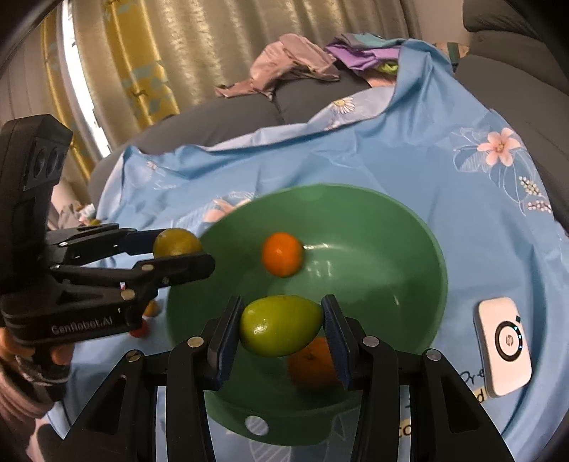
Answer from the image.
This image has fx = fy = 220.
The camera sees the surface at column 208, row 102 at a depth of 0.544 m.
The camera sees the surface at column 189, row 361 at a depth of 0.063 m.
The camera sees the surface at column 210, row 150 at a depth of 0.528 m.
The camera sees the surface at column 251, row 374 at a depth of 0.154 m.
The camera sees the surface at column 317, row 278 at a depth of 0.220 m.
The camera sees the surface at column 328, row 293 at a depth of 0.205 m.
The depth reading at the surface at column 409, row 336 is 0.129 m.
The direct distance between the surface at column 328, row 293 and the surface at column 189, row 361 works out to 0.162 m.
